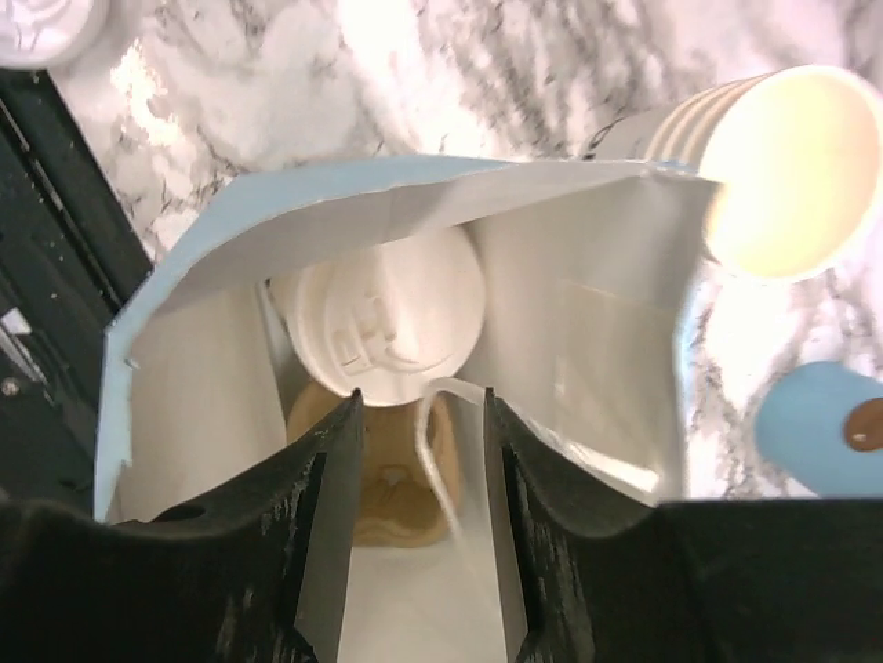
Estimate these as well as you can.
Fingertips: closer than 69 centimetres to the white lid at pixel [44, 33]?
Yes.
